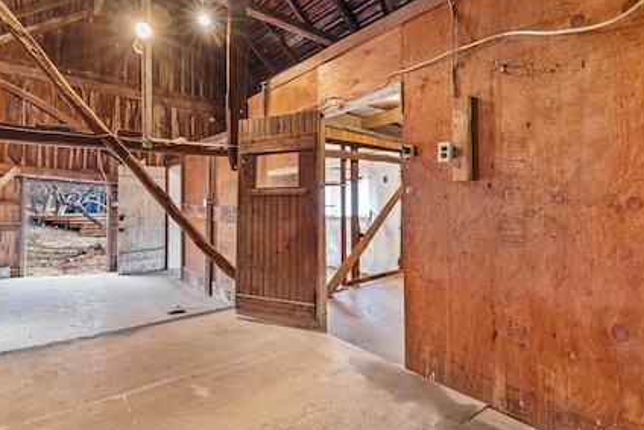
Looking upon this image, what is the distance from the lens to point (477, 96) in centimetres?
228

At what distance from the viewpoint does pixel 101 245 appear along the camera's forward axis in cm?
1077

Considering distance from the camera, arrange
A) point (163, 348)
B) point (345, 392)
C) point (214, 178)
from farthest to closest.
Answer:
point (214, 178) → point (163, 348) → point (345, 392)

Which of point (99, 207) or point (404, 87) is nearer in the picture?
point (404, 87)

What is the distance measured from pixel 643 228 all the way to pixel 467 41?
1.37 m

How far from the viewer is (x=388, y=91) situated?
283 centimetres

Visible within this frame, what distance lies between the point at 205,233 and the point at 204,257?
371 millimetres

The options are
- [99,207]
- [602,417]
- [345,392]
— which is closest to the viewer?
[602,417]

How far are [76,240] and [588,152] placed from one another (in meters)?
13.3

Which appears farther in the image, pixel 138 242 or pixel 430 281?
pixel 138 242

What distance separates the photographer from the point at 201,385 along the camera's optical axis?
227cm

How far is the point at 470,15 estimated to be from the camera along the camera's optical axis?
2.30m

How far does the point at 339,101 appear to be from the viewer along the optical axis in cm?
324

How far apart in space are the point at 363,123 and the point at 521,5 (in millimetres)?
2710

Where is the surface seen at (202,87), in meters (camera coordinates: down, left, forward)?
(-2.97, 2.86, 7.78)

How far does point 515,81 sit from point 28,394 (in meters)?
3.52

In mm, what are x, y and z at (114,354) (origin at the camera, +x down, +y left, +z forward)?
(1149, 1725, 2654)

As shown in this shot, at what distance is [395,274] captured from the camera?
6.42 m

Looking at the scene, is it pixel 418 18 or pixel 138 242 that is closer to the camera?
pixel 418 18

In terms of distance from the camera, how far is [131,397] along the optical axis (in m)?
2.06

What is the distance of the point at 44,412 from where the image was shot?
1.83 metres

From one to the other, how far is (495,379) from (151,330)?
2.91m

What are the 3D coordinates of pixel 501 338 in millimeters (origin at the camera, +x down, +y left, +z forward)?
(712, -1005, 2188)
